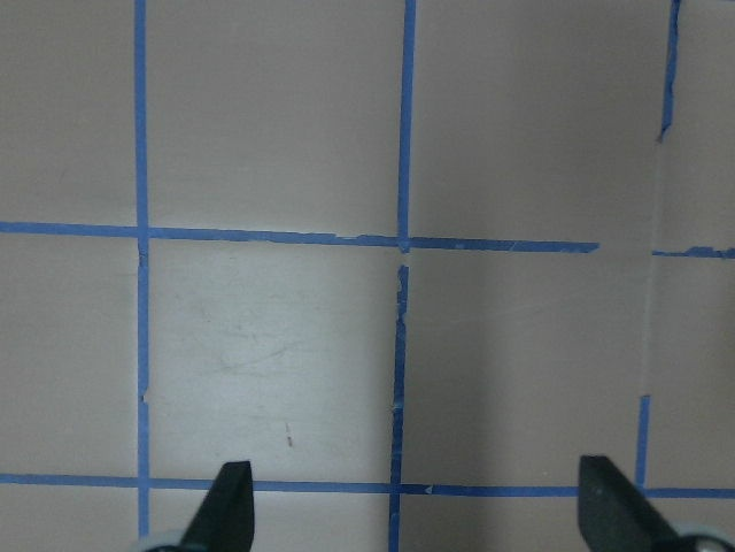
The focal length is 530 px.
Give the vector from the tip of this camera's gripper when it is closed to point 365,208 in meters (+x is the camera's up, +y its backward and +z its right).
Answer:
(0.120, -0.331, -0.018)

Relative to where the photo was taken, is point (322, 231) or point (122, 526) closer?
point (322, 231)

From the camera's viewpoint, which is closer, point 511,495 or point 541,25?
point 541,25

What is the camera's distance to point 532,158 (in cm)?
48.3

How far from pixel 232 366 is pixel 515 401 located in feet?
0.89

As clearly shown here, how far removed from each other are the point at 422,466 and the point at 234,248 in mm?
274

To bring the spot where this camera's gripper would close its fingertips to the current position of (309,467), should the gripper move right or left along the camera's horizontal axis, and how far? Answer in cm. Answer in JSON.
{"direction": "left", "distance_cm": 7.3}

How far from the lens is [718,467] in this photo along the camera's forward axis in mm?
504

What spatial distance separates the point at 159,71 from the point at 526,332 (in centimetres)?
41.7

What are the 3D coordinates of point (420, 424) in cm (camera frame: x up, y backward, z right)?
(-14.3, -50.8, 4.6)

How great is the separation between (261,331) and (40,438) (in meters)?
0.25

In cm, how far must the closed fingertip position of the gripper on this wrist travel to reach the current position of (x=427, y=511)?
39.6

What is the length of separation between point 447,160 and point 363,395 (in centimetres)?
23.3

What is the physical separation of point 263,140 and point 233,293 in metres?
0.14

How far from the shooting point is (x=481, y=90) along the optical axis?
0.48 meters

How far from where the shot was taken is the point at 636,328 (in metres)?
0.49

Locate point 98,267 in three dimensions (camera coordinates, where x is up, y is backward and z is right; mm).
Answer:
(7, -505, -261)

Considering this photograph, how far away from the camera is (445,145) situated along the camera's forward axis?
48.4cm

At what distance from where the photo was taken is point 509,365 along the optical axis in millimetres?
500

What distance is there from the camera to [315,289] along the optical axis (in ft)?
1.64

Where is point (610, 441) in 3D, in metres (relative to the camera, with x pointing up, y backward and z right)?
(-0.158, -0.505, 0.226)

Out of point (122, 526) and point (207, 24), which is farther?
point (122, 526)

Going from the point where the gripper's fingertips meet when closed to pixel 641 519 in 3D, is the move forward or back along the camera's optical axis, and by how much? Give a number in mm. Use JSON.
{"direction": "back", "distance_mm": 48}

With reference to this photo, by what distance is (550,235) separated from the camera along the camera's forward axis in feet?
1.60

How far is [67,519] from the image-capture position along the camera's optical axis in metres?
0.53
